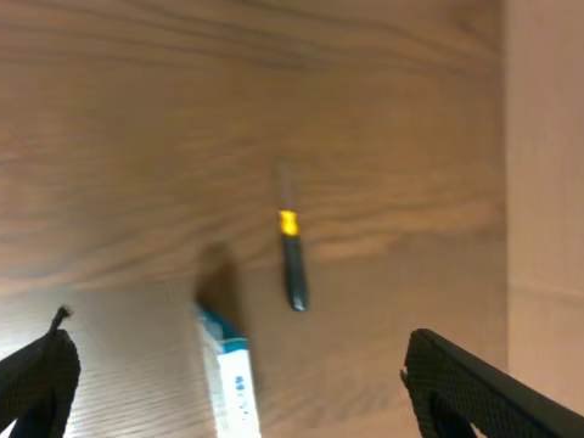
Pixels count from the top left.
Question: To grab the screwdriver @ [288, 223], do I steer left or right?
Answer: right

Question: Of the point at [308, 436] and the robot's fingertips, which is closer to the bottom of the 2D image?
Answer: the point at [308, 436]

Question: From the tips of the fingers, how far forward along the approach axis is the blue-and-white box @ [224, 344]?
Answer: 0.162 m

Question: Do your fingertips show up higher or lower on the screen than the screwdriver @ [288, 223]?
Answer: lower

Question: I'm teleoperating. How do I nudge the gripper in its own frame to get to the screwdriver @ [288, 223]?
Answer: 0.047 m to the right, then 0.094 m down, then 0.276 m forward

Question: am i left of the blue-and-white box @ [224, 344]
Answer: no

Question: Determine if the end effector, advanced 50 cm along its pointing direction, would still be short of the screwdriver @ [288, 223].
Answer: no

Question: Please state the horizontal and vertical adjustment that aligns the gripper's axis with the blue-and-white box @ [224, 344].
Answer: 0.012 m to the left, then 0.143 m down

